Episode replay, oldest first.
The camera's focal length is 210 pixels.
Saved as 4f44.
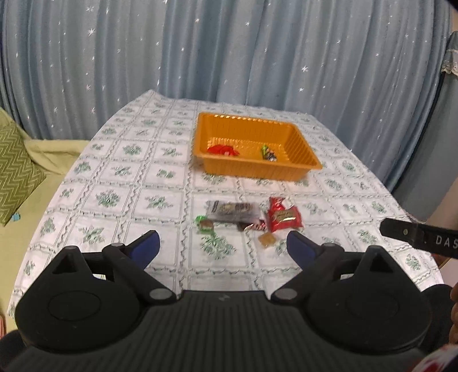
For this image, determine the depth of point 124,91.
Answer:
Around 33.2 inches.
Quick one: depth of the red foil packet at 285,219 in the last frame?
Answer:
The red foil packet at 285,219 in the last frame sits about 13.3 inches away.
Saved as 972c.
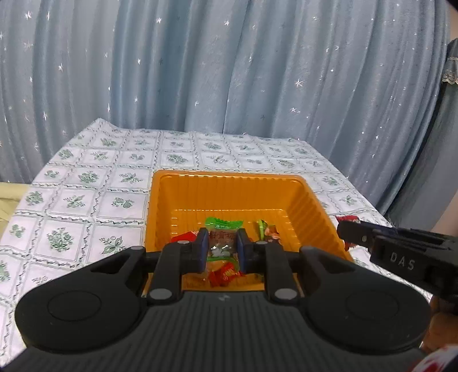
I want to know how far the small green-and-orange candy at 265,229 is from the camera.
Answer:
Depth: 13.2 inches.
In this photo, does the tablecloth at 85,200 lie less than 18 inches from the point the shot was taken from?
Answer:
yes
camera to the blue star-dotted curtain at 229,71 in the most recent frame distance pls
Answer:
Close to 24.0 inches.
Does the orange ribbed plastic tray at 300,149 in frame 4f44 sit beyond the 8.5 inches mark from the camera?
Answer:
yes
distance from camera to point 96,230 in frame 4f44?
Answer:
Maybe 11.6 inches.
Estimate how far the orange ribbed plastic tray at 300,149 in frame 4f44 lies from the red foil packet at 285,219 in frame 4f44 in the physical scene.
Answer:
About 9.4 inches apart.
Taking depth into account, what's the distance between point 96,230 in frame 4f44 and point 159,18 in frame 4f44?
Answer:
Roughly 32.5 inches in a straight line.
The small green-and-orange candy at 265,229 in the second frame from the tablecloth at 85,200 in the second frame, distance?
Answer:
It's about 12.7 inches.
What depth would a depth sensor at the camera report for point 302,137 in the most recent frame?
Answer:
Close to 31.4 inches.
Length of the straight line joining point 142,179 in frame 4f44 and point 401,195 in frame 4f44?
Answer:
It comes to 61.8 inches.
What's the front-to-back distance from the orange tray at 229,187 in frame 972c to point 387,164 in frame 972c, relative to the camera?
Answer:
Around 25.9 inches deeper.
